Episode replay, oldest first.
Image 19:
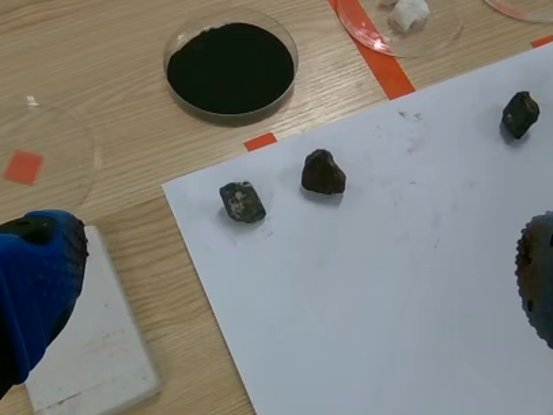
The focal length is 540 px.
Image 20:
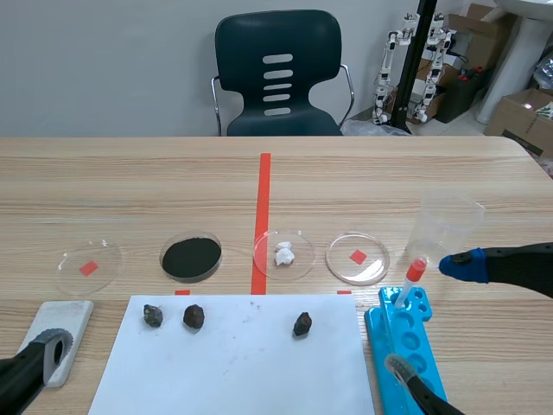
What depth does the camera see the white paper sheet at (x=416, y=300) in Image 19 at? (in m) I'd estimate 0.304 metres.
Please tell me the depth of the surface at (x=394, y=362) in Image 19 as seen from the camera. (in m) The camera is 0.288 metres from the surface at (x=394, y=362) in Image 19.
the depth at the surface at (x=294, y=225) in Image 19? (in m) 0.320 metres or so.
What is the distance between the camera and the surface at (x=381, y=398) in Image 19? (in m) 0.280 metres or so.
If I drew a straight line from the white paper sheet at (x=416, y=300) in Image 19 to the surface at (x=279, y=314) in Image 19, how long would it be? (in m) My estimate is 0.079 metres.
